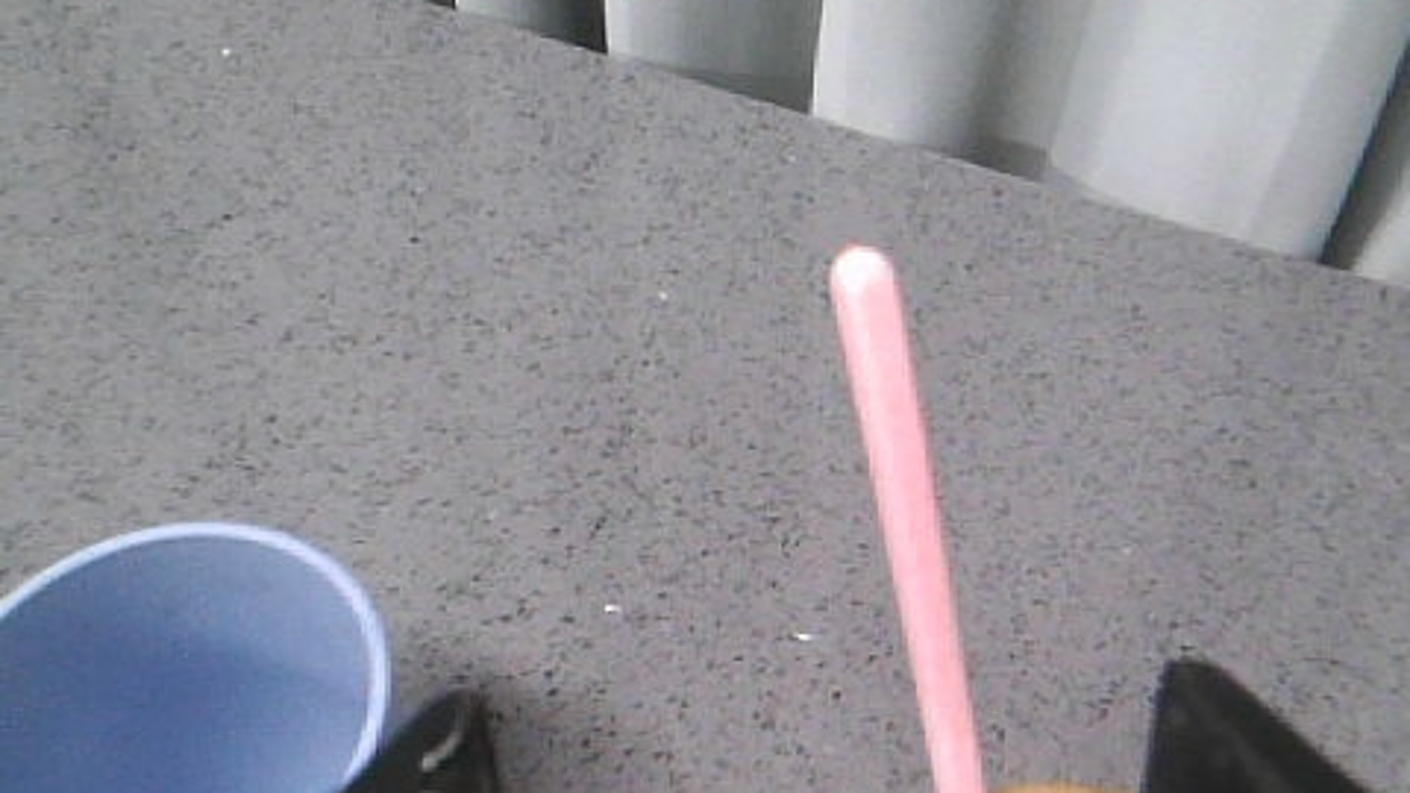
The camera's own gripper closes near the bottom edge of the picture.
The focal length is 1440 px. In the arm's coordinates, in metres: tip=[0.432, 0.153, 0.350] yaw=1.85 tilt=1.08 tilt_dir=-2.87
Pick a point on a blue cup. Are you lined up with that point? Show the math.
Blue cup: at (142, 726)
Where the gripper would land if lowered straight down: below the image
Error right in the image ≈ -0.136 m
Error up in the image ≈ 0.090 m
Image right, in the arm's axes = (cos(yaw), sin(yaw)) = (cos(1.85), sin(1.85)) = (-0.276, 0.961)
Image up, in the arm's axes = (-sin(yaw), cos(yaw)) = (-0.961, -0.276)
Move = error right × image right + error up × image up = -0.136 × (-0.276, 0.961) + 0.090 × (-0.961, -0.276) = (-0.049, -0.156) m
Target = tip + move = (0.432, 0.153) + (-0.049, -0.156) = (0.383, -0.003) m
Length of the move = √((-0.049)² + (-0.156)²) = 0.164 m
Lined up (within 0.02 m)? 0.164 ≥ 0.02, so no
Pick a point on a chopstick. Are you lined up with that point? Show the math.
Chopstick: at (923, 632)
Where the gripper would land if lowered straight down: below the image
Error right in the image ≈ 0.013 m
Error up in the image ≈ 0.056 m
Image right, in the arm's axes = (cos(yaw), sin(yaw)) = (cos(1.85), sin(1.85)) = (-0.276, 0.961)
Image up, in the arm's axes = (-sin(yaw), cos(yaw)) = (-0.961, -0.276)
Move = error right × image right + error up × image up = 0.013 × (-0.276, 0.961) + 0.056 × (-0.961, -0.276) = (-0.057, -0.003) m
Target = tip + move = (0.432, 0.153) + (-0.057, -0.003) = (0.375, 0.150) m
Length of the move = √((-0.057)² + (-0.003)²) = 0.057 m
Lined up (within 0.02 m)? 0.057 ≥ 0.02, so no
